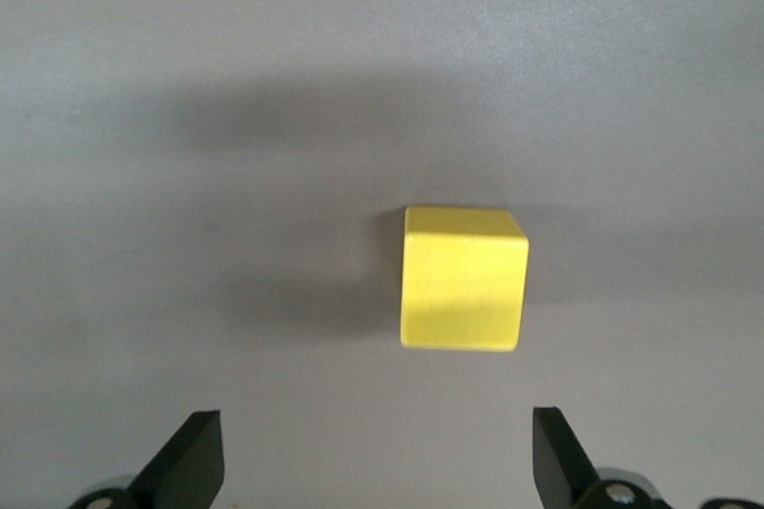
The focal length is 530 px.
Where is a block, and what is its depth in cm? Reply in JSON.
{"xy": [464, 276], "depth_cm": 21.3}
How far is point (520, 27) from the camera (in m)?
0.229
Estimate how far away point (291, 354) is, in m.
0.272
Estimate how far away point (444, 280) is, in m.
0.214
